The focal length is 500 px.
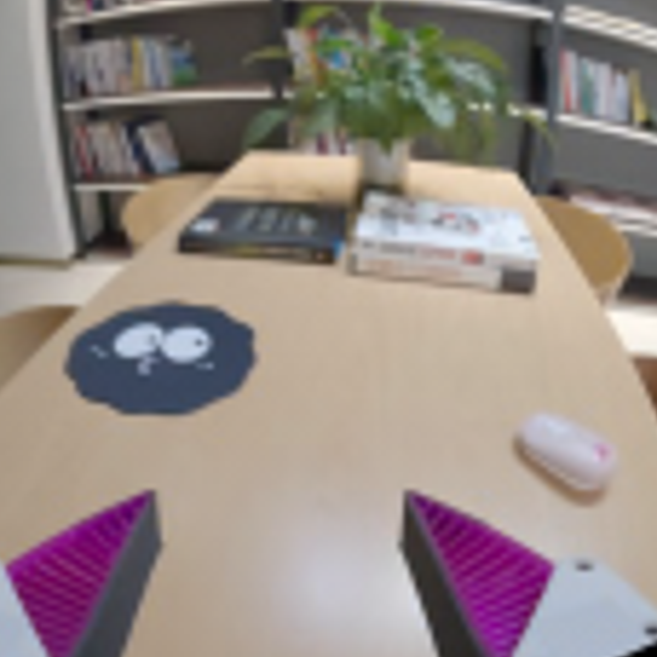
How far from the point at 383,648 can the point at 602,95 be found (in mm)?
2264

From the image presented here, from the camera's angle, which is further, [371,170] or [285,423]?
[371,170]

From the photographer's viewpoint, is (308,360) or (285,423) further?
(308,360)

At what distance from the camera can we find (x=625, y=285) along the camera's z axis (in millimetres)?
2324

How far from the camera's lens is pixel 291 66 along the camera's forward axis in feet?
6.495

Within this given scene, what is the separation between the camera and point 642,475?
1.293 ft

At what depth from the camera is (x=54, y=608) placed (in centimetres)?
8.4

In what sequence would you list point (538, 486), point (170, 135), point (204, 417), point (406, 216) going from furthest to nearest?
point (170, 135)
point (406, 216)
point (204, 417)
point (538, 486)

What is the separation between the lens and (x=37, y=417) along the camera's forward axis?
43.1 cm

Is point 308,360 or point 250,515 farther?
point 308,360

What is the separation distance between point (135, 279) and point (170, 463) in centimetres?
35.6

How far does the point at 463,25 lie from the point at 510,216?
1629 millimetres

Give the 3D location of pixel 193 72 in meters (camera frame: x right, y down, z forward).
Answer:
(-0.626, -1.231, 2.138)

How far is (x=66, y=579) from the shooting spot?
97mm

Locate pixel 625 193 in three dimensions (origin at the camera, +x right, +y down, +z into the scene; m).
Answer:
(1.540, -0.659, 2.183)

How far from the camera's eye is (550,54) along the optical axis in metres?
1.646

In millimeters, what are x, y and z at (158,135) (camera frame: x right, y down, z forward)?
(-808, -935, 2218)

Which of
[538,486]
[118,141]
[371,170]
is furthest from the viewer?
[118,141]

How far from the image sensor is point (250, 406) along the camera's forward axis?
469mm

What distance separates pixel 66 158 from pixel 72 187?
6.17 inches

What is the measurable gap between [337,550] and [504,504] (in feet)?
0.468

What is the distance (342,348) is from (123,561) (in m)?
0.449

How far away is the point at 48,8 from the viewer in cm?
173.3
